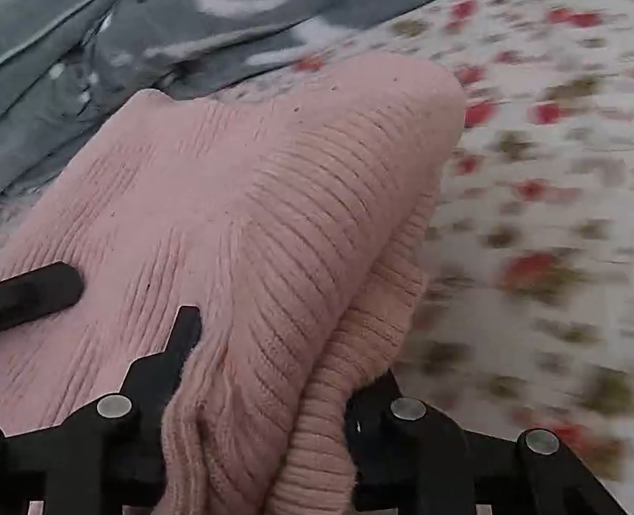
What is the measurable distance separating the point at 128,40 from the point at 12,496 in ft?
1.398

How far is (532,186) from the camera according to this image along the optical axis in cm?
18.5

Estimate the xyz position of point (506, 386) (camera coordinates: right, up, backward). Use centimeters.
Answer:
(6.6, -4.6, -14.4)

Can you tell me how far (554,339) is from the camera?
0.142 meters

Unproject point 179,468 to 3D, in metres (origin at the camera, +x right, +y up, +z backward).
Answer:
(-0.024, -0.039, -0.074)

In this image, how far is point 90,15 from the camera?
0.397 m

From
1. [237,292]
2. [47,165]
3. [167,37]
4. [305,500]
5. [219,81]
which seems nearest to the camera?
[305,500]

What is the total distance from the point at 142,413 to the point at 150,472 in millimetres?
15

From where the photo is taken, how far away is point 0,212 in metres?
0.658

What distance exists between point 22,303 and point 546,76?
0.273 meters

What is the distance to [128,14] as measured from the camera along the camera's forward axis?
36.5cm

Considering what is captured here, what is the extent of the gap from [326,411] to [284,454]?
0.50 inches

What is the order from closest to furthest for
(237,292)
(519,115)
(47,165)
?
(237,292)
(519,115)
(47,165)

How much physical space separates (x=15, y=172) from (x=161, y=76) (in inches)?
12.17

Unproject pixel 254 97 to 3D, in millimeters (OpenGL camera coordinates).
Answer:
(-54, 140, -378)

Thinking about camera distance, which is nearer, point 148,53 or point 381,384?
point 381,384

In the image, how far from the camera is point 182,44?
0.374 meters

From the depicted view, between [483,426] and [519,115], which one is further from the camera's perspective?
[519,115]

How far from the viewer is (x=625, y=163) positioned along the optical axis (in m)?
0.160

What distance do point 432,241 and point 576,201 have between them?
2.65 inches

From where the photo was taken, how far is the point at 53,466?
66 mm

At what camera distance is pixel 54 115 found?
1.513 feet

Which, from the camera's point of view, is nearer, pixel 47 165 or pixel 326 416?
pixel 326 416
